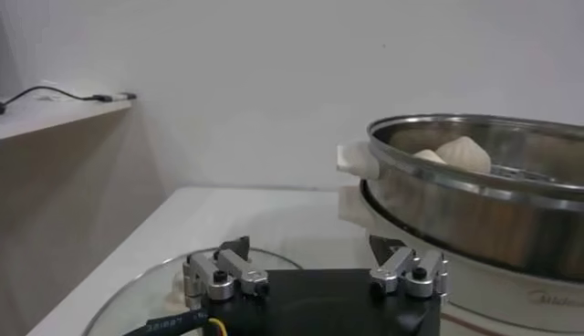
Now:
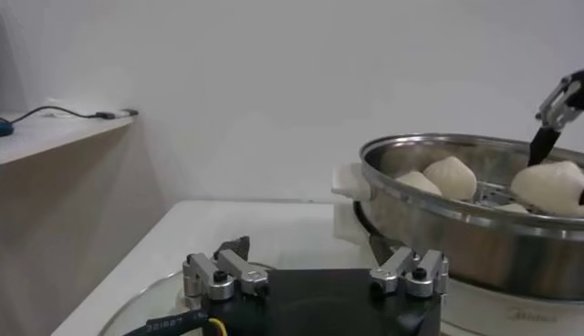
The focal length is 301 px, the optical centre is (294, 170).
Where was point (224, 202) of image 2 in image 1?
[225, 188]
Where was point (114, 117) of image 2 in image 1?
[111, 100]
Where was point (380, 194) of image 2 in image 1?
[390, 172]
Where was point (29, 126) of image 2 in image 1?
[24, 107]
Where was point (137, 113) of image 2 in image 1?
[135, 97]
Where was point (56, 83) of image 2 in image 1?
[52, 65]
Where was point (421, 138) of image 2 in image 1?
[432, 118]
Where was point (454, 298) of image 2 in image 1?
[471, 281]
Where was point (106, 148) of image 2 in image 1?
[104, 133]
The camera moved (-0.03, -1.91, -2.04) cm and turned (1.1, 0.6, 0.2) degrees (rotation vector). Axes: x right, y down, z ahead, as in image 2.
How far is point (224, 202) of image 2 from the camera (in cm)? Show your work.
Match in image 1: (225, 188)
Lens distortion: small
Corrected for the turn = (225, 188) rotated by (-1.1, -0.6, -0.2) degrees = (222, 194)
Shift in y = 194 − 202 = -8 px, too small to triangulate
Estimated depth ≈ 73.9 cm
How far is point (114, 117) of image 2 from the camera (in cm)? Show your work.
Match in image 1: (111, 100)
Lens distortion: small
Corrected for the turn = (111, 100) rotated by (-1.1, -0.6, -0.2) degrees = (107, 106)
Shift in y = 106 − 117 = -11 px
Pixels from centre = 106 − 170 = -64 px
Depth = (focal length × move down − pixels from centre × move ahead) / shift = (301 × (-1.91) − (-64) × (-2.04)) / (-11) = (-574.91 − 130.56) / (-11) = -705.47 / (-11) = 64.1 cm
